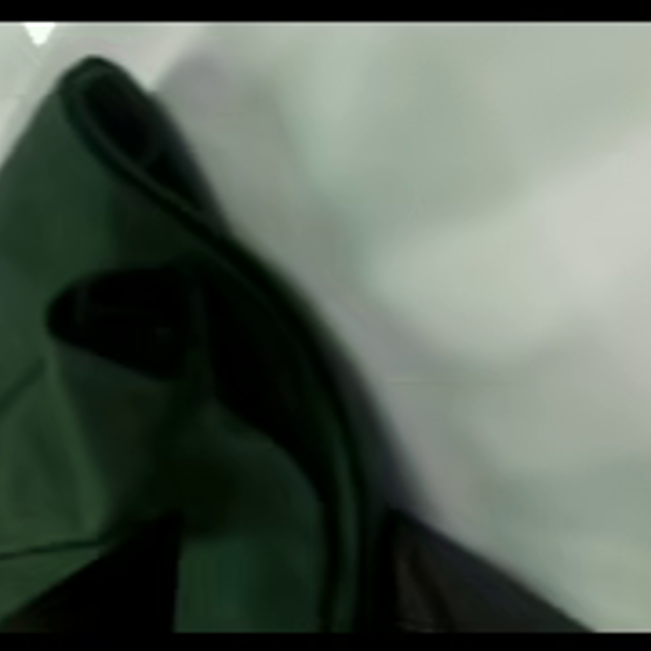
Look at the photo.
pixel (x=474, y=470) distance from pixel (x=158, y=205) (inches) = 3
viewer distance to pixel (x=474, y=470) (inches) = 6
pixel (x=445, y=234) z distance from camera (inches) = 6
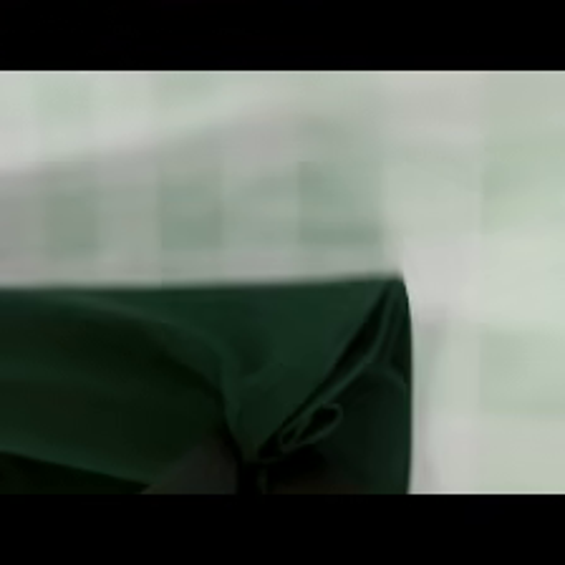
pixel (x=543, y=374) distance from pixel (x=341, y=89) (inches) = 6
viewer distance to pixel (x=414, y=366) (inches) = 10
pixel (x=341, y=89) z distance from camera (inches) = 10
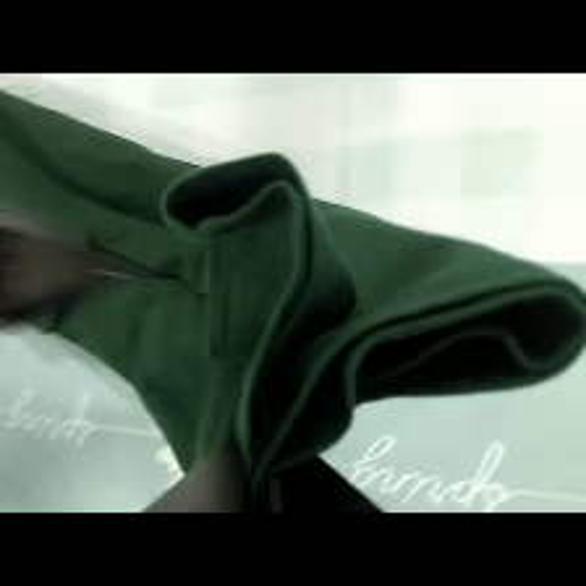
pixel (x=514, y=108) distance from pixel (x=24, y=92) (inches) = 16
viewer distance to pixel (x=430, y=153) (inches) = 15
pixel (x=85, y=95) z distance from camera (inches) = 20
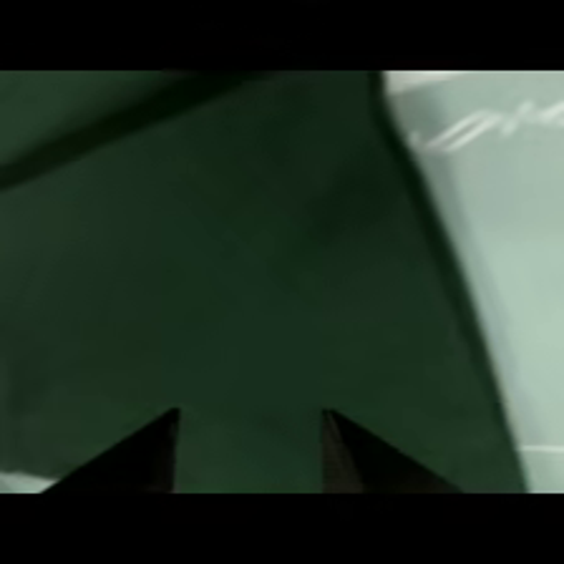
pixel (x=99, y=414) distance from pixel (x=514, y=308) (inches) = 9
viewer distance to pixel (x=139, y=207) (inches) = 10
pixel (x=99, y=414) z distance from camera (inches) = 13
